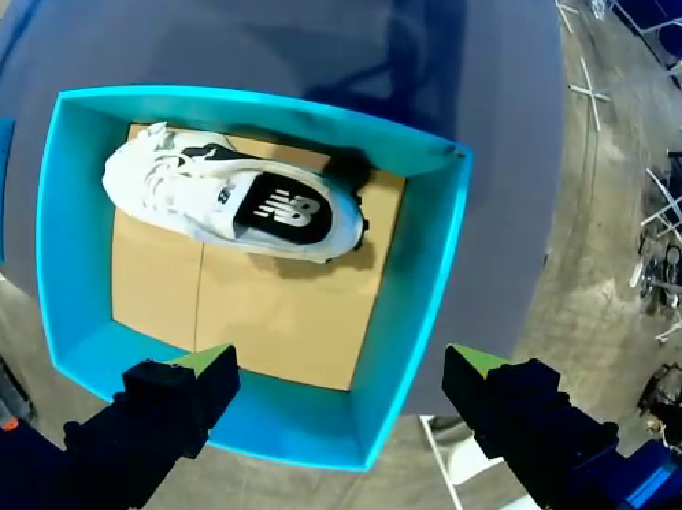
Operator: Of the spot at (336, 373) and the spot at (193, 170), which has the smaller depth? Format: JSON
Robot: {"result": "spot at (193, 170)"}
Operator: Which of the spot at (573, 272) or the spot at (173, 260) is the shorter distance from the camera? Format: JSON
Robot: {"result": "spot at (173, 260)"}
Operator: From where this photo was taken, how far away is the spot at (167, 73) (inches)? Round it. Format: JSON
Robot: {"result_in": 11}
